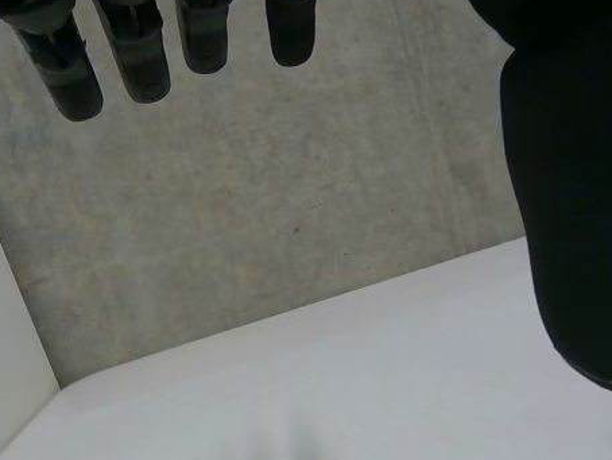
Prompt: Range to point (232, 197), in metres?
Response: 0.688 m from the camera.

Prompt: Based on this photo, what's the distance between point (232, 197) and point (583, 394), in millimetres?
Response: About 489 mm apart.

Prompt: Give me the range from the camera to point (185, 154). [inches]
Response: Roughly 26.7 in from the viewpoint.

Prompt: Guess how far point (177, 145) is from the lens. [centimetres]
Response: The camera is 67.7 cm from point (177, 145).

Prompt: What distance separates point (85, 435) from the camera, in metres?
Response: Depth: 0.473 m.

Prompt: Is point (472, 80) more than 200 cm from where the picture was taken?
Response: no

